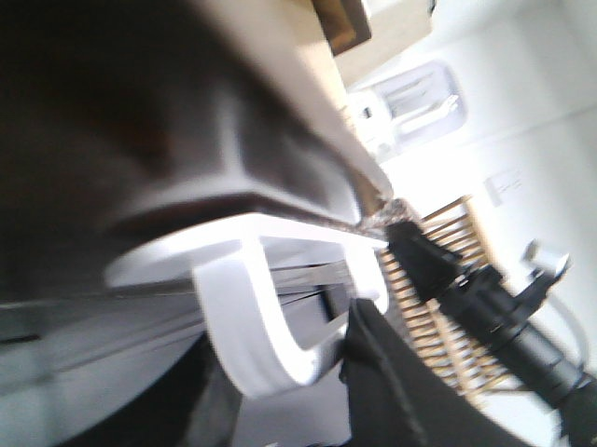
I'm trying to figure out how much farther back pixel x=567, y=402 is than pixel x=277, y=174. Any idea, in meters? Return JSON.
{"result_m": 0.322}
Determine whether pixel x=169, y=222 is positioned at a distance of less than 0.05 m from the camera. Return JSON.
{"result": false}
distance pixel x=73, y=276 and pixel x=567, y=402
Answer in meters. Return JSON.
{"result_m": 0.437}
